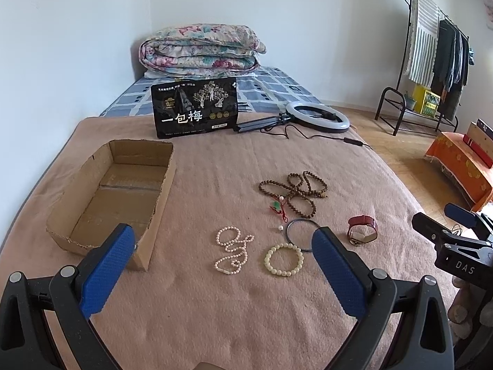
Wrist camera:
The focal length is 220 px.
Input: Depth to the small red-corded green pendant, please. Report lengths in cm. Round it. Return JSON.
Output: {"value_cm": 38}
Input: please estimate depth for the folded quilt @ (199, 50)
Report lengths in cm. Round it. Return JSON.
Output: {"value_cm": 110}
Input: Wider than 10 centimetres? I mean the black pouch. Return JSON.
Output: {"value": true}
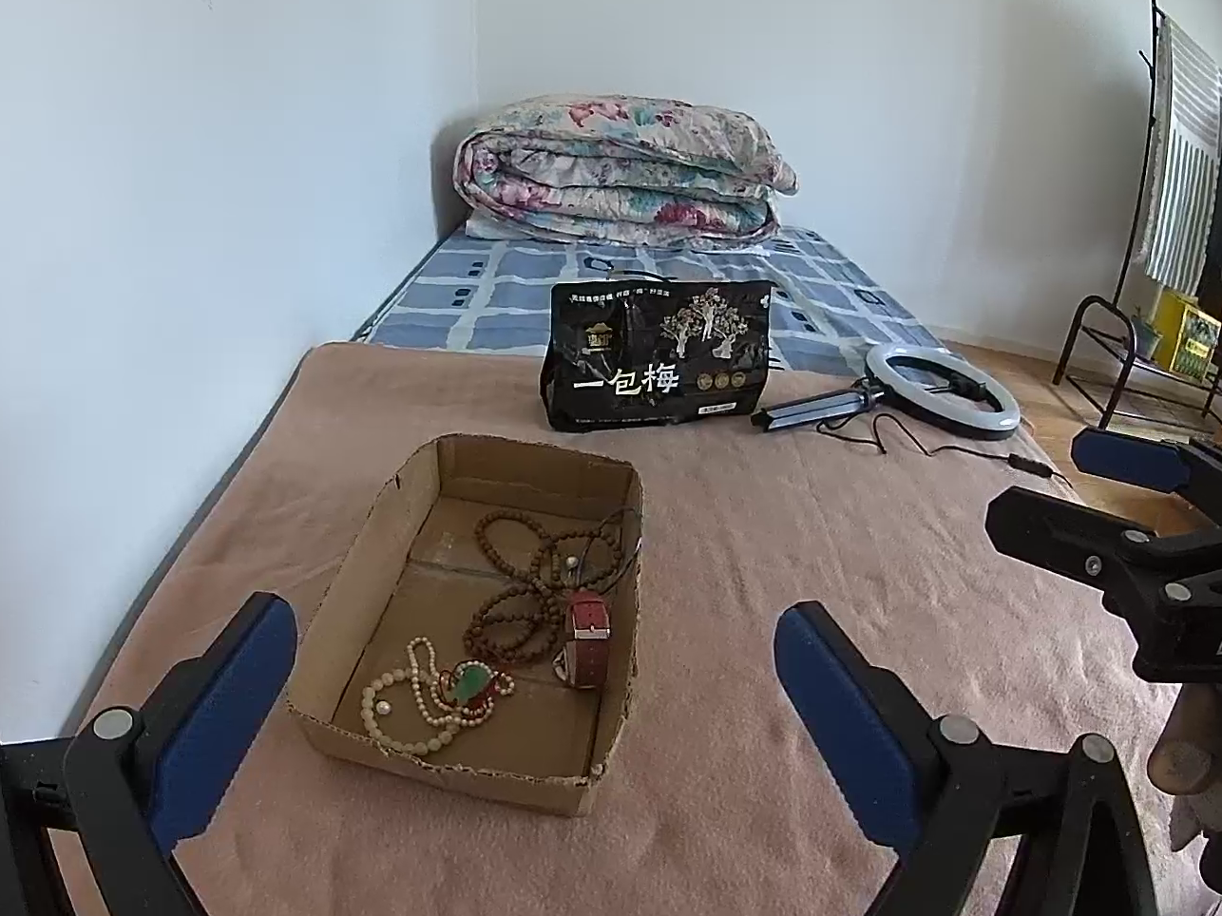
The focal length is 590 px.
Input: Depth to the red-strapped watch, please. Report lengths in cm. Round it. Return JSON.
Output: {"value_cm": 31}
Input: please estimate depth for the black snack bag
Report lengths in cm. Round it. Return JSON.
Output: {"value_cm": 57}
Input: Wider than 9 centimetres? I mean the black snack bag. Return JSON.
Output: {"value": true}
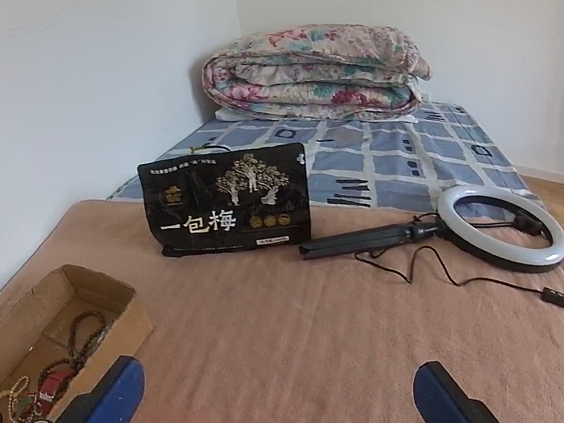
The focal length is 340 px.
Input: Depth to the black snack bag, please. Report lengths in cm. Round it. Return JSON.
Output: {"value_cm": 47}
Input: please estimate depth for the folded floral quilt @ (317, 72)
Report lengths in cm. Round it. Return JSON.
Output: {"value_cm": 95}
